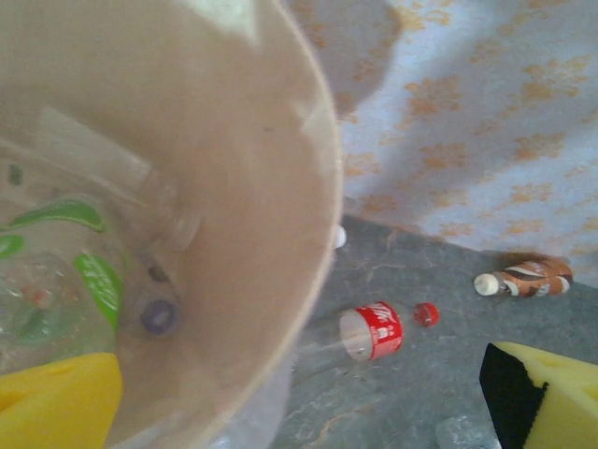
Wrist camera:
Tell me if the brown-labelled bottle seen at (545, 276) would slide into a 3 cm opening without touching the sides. no
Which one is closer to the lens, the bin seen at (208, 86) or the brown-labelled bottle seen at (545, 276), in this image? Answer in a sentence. The closer one is the bin.
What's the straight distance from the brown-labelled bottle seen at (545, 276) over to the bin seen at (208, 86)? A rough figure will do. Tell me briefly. About 59 cm, straight-line.
